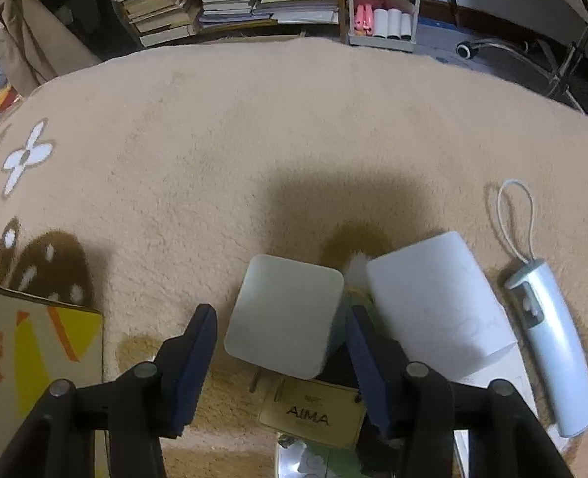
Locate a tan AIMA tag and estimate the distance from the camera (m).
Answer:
(311, 416), 0.121 m

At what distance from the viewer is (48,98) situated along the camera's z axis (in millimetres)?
264

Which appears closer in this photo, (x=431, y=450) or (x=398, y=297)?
(x=431, y=450)

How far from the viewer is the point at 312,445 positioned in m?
0.127

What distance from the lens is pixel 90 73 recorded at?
26.2cm

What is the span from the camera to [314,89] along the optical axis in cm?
20.0

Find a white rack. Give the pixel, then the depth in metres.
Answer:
[381, 5], 0.686 metres

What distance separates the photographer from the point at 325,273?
0.439ft

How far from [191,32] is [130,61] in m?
0.694

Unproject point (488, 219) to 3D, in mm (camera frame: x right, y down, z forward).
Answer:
(116, -11, 154)

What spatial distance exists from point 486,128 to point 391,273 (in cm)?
14.3

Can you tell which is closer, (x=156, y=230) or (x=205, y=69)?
(x=156, y=230)

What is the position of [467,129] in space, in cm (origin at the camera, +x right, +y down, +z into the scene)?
(12.1, -7.5, 17.7)

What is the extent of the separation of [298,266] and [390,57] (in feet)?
0.638

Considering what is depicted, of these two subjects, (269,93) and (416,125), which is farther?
(269,93)

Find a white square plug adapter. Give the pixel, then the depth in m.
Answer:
[287,301], 0.131 m

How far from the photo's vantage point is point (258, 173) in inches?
7.08

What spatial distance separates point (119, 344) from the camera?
0.153 metres

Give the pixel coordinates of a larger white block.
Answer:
(434, 301)

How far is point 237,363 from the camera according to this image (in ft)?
0.477

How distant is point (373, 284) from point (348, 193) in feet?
0.195
